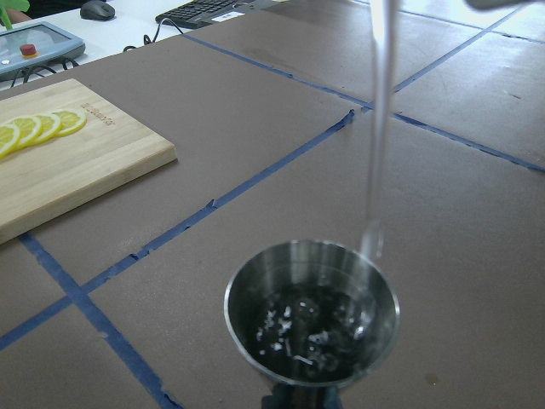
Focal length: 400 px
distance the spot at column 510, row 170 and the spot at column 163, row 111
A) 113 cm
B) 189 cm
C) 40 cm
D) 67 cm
C) 40 cm
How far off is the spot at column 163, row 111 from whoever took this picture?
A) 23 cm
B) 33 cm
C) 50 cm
C) 50 cm
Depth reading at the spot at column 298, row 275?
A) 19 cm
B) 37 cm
A) 19 cm
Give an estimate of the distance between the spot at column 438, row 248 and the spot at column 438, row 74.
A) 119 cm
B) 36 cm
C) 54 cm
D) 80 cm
B) 36 cm
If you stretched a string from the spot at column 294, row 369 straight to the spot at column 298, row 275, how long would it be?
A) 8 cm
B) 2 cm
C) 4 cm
C) 4 cm
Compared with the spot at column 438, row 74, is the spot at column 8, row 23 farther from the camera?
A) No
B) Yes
B) Yes
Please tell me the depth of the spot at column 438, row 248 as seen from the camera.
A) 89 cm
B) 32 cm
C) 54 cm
B) 32 cm
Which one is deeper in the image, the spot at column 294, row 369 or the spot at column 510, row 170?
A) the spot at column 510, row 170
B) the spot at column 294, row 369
A) the spot at column 510, row 170
